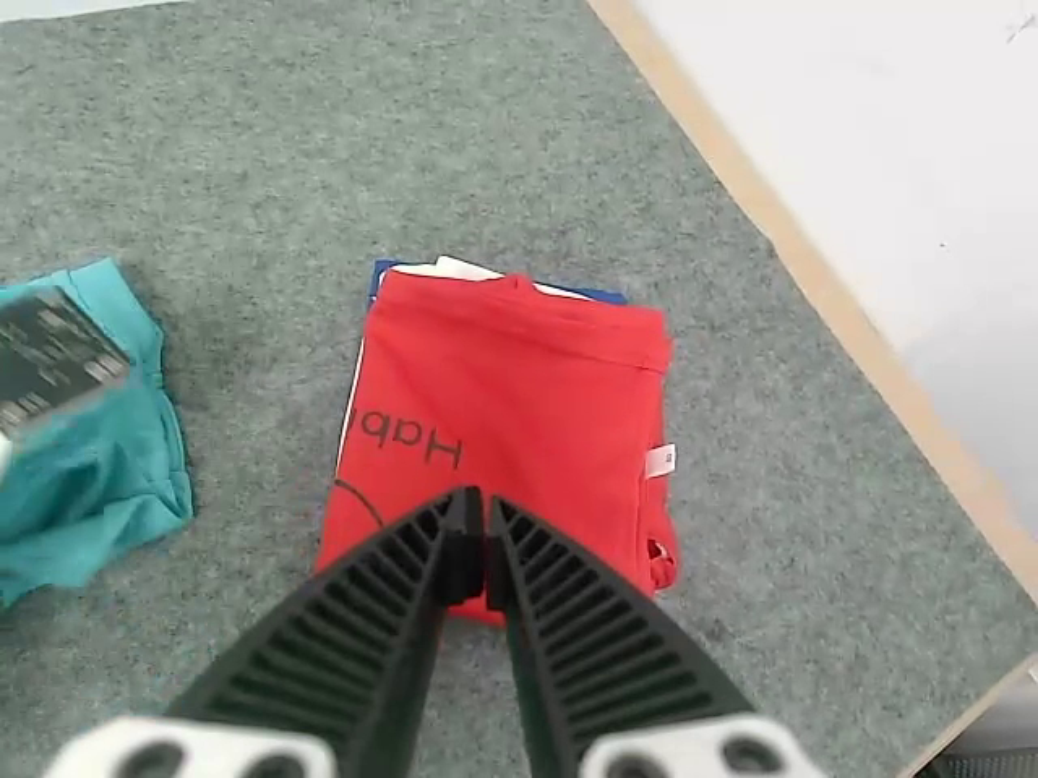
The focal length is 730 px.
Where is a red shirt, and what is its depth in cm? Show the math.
Pixel: (505, 407)
Endpoints: (347, 408), (662, 434)
Size in the image = √((662 − 347)² + (434 − 408)²) = 316 px
Actual size ≈ 15.1 cm
Distance = focal length × actual size / size in the image = 730 × 15.1 / 316 = 34.9 cm
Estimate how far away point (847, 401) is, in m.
0.472
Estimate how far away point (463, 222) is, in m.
0.453
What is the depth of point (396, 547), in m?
0.116
